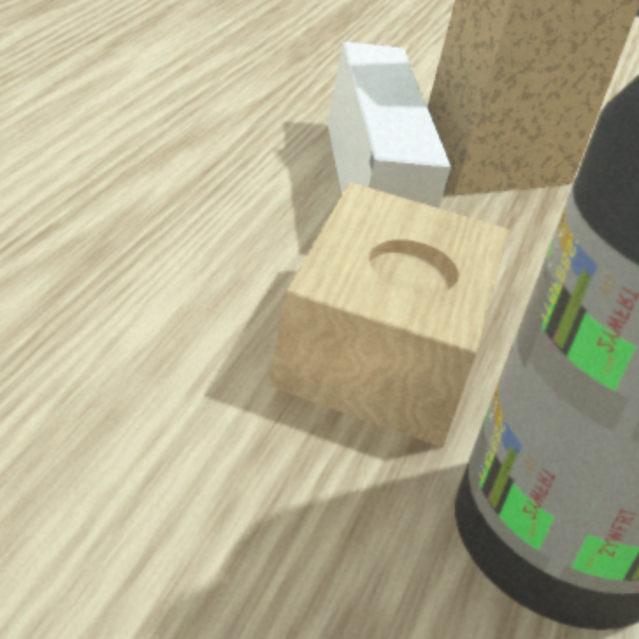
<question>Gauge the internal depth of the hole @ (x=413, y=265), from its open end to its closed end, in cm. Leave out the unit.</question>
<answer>0.5</answer>
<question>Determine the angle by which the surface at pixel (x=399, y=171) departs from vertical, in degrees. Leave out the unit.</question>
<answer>1</answer>
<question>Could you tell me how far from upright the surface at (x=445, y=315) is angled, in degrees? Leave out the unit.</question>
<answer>90</answer>
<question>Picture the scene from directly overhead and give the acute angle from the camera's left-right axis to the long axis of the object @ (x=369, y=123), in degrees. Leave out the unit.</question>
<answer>85</answer>
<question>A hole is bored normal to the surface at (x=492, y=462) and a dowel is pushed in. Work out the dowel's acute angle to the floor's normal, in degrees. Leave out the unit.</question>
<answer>90</answer>
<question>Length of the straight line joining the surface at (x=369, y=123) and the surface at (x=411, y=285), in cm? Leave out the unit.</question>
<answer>8.7</answer>
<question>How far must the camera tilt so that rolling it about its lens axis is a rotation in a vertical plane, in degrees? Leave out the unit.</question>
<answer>38</answer>
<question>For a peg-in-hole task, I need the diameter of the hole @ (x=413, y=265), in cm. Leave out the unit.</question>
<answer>2.7</answer>
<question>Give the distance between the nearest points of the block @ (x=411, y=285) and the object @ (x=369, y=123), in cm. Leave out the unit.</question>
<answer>1.4</answer>
